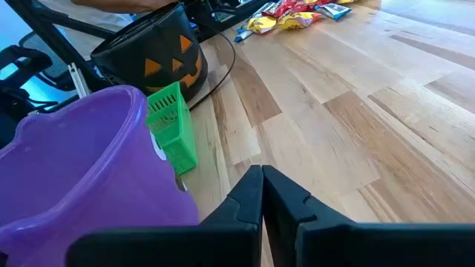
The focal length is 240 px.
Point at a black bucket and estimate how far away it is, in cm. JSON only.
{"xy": [151, 56], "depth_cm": 35.7}
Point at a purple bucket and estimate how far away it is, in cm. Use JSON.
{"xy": [87, 174], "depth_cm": 11.4}
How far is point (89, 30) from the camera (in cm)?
60.9
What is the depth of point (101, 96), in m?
0.210
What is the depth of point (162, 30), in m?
0.349
